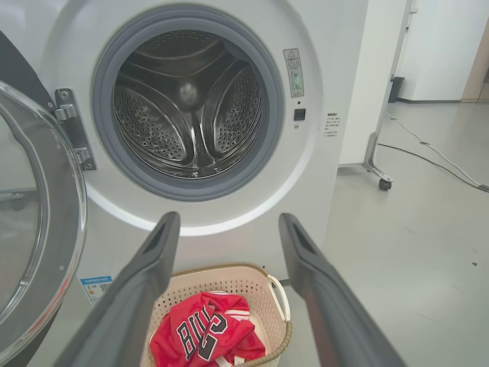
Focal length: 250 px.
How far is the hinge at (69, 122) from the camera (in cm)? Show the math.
Real span ~ 12.8 cm
Edge pixels: (59, 89), (85, 170)
Span in pixels = sqrt((85 - 59)**2 + (170 - 89)**2) = 85 px
Distance from the camera = focal length * real span / span in pixels = 250 * 12.8 / 85 = 37.6 cm
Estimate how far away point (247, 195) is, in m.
0.51
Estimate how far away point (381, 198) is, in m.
1.03
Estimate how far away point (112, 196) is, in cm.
45.8
